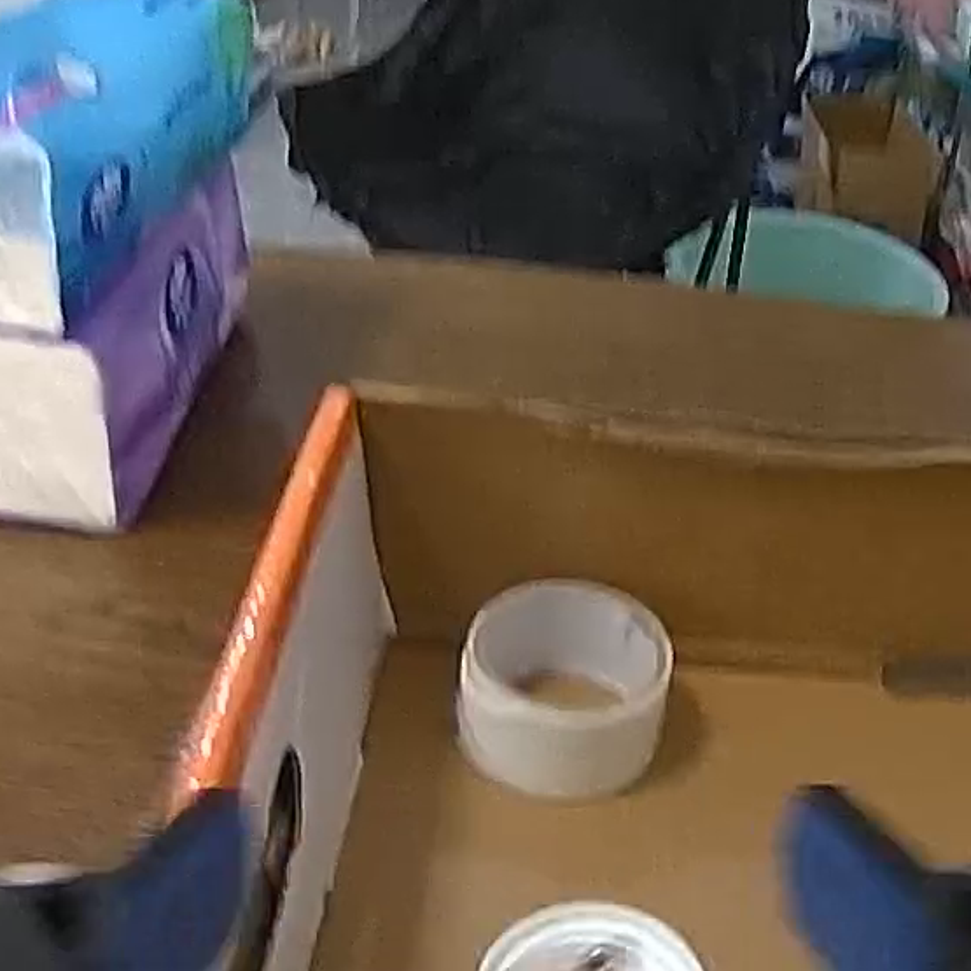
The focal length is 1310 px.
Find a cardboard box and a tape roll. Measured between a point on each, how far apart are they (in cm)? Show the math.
Cardboard box: at (865, 156), depth ~ 205.5 cm
Tape roll: at (564, 662), depth ~ 30.0 cm
Gap in the image plane ~ 80.8 cm
Depth gap = 205.5 - 30.0 = 175.5 cm
Distance = sqrt(gap in the image plane**2 + depth gap**2) = sqrt(80.8**2 + 175.5**2) = 193.2 cm
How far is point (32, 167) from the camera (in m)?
0.281
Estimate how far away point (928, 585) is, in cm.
30.0
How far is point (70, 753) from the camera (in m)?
0.284
